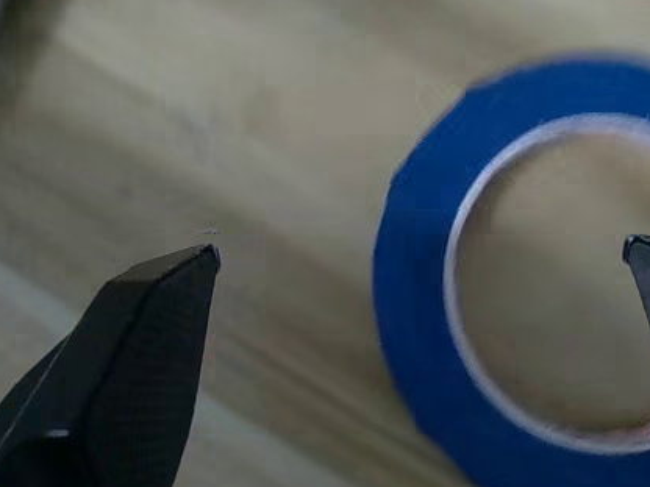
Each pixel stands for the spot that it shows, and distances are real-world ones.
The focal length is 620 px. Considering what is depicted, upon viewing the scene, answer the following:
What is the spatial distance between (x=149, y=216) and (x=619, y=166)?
0.370 ft

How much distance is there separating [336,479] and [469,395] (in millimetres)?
37

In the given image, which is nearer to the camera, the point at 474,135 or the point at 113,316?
the point at 113,316

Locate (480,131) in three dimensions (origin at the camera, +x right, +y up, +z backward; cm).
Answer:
(3.7, 2.6, -14.2)

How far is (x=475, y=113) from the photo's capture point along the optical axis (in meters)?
0.143

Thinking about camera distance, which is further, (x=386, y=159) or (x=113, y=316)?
(x=386, y=159)

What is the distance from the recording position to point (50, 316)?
15.8 centimetres

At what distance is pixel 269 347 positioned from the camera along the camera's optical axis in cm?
14.8

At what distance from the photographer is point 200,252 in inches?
3.91

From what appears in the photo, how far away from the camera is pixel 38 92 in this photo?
157mm

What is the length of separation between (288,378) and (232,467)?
0.026 metres

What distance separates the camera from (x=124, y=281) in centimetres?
8.3

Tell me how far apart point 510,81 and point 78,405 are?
11.7 centimetres

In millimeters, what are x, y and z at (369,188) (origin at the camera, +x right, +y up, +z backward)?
(11, 13, -146)

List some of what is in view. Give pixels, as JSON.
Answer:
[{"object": "blue tape", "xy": [600, 305]}]

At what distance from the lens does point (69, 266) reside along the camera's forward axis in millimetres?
157

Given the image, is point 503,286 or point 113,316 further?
point 503,286

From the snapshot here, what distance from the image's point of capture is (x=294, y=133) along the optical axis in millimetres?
150
